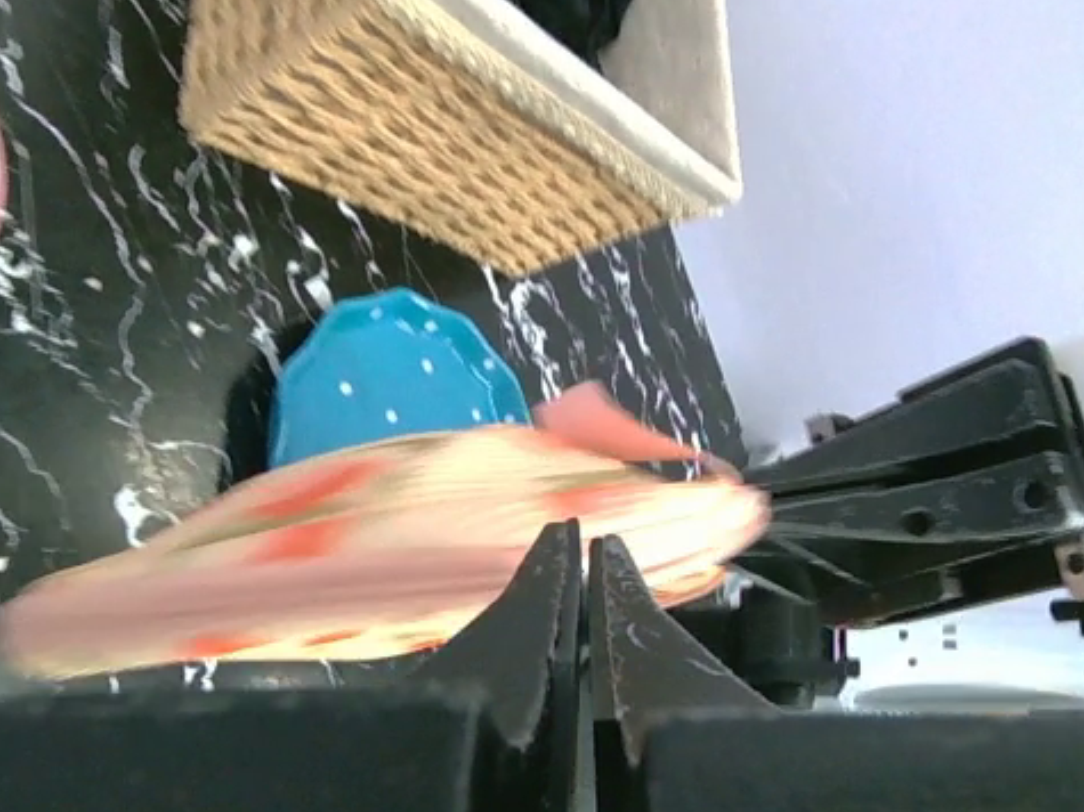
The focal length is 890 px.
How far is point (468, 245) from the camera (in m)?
0.573
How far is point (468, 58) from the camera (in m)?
0.384
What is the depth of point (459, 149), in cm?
46.6
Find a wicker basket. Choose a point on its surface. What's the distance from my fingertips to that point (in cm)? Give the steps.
Where the fingertips would meet: pixel (589, 543), depth ≈ 14.9 cm
Wicker basket: pixel (357, 65), depth ≈ 39.4 cm
Forward = object depth − fingertip depth = 39.4 − 14.9 = 24.5 cm
Right of the fingertips ≈ -10.7 cm
Down from the fingertips ≈ -18.1 cm
Straight-line distance = √(forward² + right² + down²) = √(24.5² + (-10.7)² + (-18.1)²) = 32.3 cm
